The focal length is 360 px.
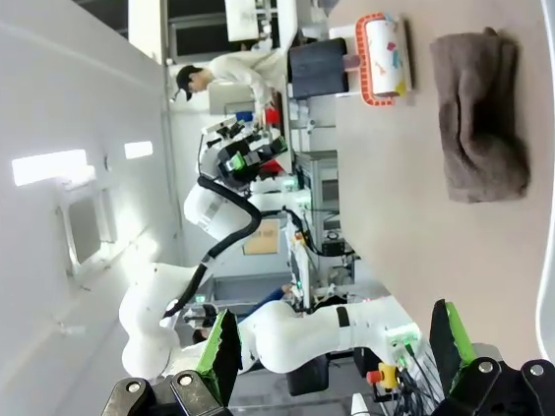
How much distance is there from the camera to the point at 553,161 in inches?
8.47

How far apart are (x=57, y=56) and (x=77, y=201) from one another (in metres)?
1.220

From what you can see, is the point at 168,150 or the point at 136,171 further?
the point at 168,150

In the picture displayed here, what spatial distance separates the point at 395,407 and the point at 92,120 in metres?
3.288

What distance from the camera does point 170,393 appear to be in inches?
3.45

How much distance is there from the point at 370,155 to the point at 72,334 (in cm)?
261.5

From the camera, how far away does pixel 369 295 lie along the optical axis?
7.707 ft

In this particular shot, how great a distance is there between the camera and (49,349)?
6.485ft

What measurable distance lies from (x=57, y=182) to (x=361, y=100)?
2.498 meters

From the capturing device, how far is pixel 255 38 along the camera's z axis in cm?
467.1

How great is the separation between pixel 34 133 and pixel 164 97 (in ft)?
11.548

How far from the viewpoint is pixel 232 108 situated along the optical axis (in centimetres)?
524.6

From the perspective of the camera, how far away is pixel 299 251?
254.8 centimetres

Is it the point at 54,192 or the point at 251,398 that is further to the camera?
the point at 251,398

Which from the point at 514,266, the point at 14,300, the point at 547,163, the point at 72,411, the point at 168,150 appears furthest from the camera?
the point at 168,150

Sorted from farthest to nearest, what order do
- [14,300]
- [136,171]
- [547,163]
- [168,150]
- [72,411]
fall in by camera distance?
[168,150], [136,171], [72,411], [14,300], [547,163]

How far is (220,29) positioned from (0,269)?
16.279 feet

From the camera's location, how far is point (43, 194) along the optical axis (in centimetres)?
218.1

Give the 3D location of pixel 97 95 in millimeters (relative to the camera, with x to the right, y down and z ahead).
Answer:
(-1765, -1115, 3129)

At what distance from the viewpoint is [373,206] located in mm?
681

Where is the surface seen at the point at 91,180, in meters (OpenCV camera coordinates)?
(-1.671, -0.250, 2.925)

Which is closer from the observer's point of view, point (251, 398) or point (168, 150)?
point (251, 398)

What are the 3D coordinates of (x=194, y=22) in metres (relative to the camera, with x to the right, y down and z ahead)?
(-1.329, -3.034, 5.213)
